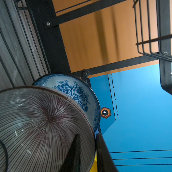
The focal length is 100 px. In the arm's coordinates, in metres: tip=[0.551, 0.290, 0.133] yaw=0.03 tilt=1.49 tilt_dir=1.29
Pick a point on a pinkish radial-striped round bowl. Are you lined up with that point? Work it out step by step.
Pinkish radial-striped round bowl: at (27, 126)
Spot straight below the gripper: (14, 146)
Offset right in the picture ≈ -0.002 m
Offset up in the picture ≈ 0.018 m
Picture right, in the arm's axes = (cos(yaw), sin(yaw)) = (cos(0.03), sin(0.03)) = (1.000, 0.030)
Picture up, in the arm's axes = (-sin(yaw), cos(yaw)) = (-0.030, 1.000)
Move = offset right × picture right + offset up × picture up = -0.002 × (1.000, 0.030) + 0.018 × (-0.030, 1.000) = (-0.003, 0.018) m
New position = tip + move = (0.551, 0.290) + (-0.003, 0.018) = (0.548, 0.308) m
Distance to move = √((-0.003)² + 0.018²) = 0.018 m
Lined up (within 0.02 m)? 0.018 < 0.02, so yes
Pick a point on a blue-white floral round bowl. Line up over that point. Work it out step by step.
Blue-white floral round bowl: at (70, 89)
Spot straight below the gripper: (14, 146)
Offset right in the picture ≈ 0.027 m
Offset up in the picture ≈ 0.092 m
Picture right, in the arm's axes = (cos(yaw), sin(yaw)) = (cos(0.03), sin(0.03)) = (1.000, 0.030)
Picture up, in the arm's axes = (-sin(yaw), cos(yaw)) = (-0.030, 1.000)
Move = offset right × picture right + offset up × picture up = 0.027 × (1.000, 0.030) + 0.092 × (-0.030, 1.000) = (0.024, 0.093) m
New position = tip + move = (0.551, 0.290) + (0.024, 0.093) = (0.575, 0.383) m
Distance to move = √(0.024² + 0.093²) = 0.096 m
Already lined up (within 0.02 m)? 0.096 ≥ 0.02, so no
